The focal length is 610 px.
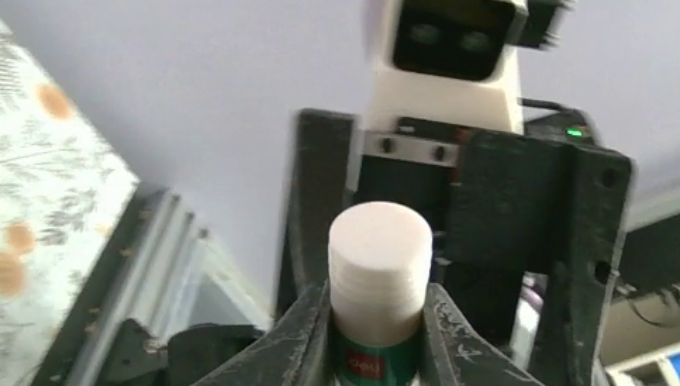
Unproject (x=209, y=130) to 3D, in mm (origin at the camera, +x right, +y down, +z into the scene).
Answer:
(-153, -73, 735)

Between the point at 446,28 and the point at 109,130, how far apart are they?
58.8 cm

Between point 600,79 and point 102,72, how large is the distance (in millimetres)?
564

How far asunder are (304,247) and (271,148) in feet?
1.840

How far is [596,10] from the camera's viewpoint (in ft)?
2.106

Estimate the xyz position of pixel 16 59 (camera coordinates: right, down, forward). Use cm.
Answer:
(-31.7, -13.0, 62.3)

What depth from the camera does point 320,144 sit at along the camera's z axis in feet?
0.673

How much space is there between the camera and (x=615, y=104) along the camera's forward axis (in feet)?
2.308

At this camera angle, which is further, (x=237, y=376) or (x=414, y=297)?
(x=414, y=297)

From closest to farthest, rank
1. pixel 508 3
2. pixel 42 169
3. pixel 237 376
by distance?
pixel 237 376 < pixel 508 3 < pixel 42 169

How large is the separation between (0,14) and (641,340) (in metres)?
4.739

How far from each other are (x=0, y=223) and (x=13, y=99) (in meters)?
0.137

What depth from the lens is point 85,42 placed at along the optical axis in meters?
0.678

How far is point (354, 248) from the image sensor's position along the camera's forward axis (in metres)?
0.114

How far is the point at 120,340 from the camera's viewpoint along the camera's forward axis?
1.888 feet

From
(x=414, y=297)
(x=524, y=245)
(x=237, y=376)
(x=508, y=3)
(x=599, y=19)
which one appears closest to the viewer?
(x=237, y=376)

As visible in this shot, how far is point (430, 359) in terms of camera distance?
0.331 feet

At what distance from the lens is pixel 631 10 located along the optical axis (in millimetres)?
641

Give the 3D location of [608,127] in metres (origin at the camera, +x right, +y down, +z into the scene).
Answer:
(0.329, -0.080, 0.719)

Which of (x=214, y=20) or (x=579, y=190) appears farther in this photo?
(x=214, y=20)

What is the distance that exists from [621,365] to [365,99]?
13.599 ft

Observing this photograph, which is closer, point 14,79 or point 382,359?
point 382,359

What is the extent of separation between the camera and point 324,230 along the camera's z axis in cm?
20.0
